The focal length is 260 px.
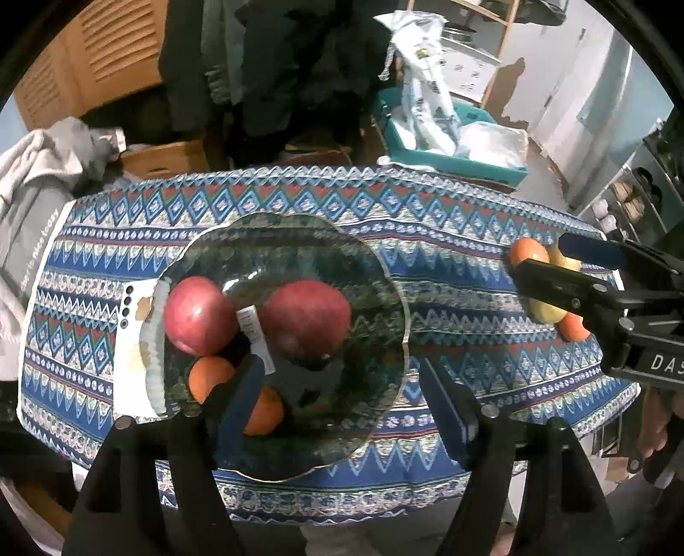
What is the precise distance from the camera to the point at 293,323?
191 mm

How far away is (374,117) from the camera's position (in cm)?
49.4

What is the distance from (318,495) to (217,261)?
0.259 m

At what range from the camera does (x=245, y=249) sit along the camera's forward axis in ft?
0.902

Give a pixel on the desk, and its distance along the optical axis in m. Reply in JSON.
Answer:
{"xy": [449, 265], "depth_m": 0.294}

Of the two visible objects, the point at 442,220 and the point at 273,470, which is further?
the point at 442,220

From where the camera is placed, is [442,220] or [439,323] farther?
[442,220]

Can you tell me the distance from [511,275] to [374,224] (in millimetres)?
217

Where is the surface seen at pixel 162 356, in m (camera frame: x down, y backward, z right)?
(0.070, -0.219, -0.184)

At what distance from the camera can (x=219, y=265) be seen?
0.269 m

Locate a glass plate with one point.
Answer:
(384,274)

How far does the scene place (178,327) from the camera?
186 mm

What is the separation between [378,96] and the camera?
47.3 cm

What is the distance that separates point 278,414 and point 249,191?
264 mm

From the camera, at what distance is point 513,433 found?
0.060 meters

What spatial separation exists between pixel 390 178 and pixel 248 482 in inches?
15.04

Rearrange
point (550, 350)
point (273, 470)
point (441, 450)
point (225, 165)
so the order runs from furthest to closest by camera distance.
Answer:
1. point (225, 165)
2. point (550, 350)
3. point (441, 450)
4. point (273, 470)

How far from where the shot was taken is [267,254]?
0.274m

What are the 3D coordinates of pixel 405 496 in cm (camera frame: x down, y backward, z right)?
(18.9, -17.7, 5.9)
